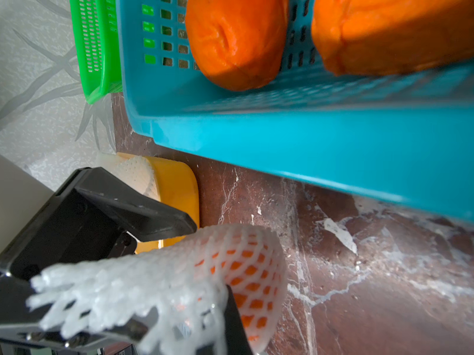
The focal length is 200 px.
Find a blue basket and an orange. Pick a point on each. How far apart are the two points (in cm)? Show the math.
Blue basket: pixel (396, 138), depth ≈ 3.6 cm
Orange: pixel (236, 31), depth ≈ 11.7 cm
Gap across the image ≈ 7.7 cm
Depth gap = 11.7 - 3.6 = 8.1 cm
Straight-line distance = √(gap across the image² + depth gap²) = √(7.7² + 8.1²) = 11.2 cm
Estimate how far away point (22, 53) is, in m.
0.563
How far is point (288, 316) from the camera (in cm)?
18.7
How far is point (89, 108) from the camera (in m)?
0.676
